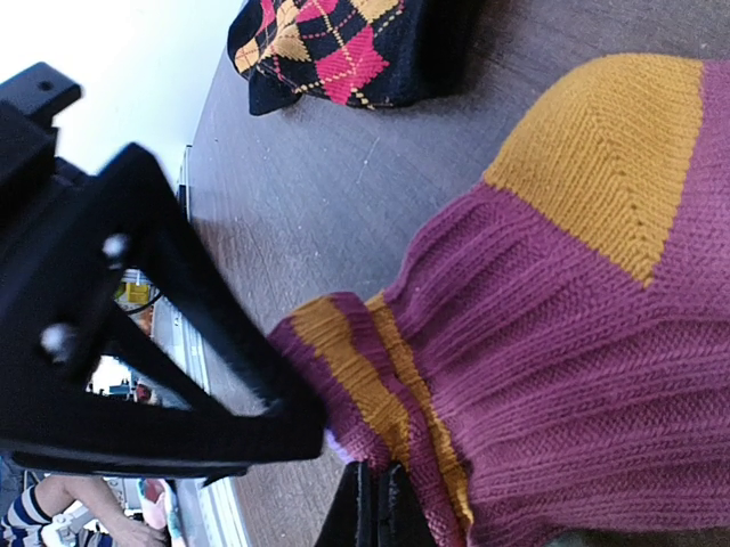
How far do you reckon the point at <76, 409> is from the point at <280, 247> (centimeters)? Looks like 14.8 centimeters.
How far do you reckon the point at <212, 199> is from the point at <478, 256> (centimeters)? Looks like 32.1 centimeters.
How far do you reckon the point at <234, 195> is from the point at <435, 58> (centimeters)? Looks like 21.9 centimeters.
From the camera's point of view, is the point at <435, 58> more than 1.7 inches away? Yes
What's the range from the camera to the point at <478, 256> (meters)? 0.076 meters.
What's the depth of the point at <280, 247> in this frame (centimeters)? 18.9 centimeters from the camera.
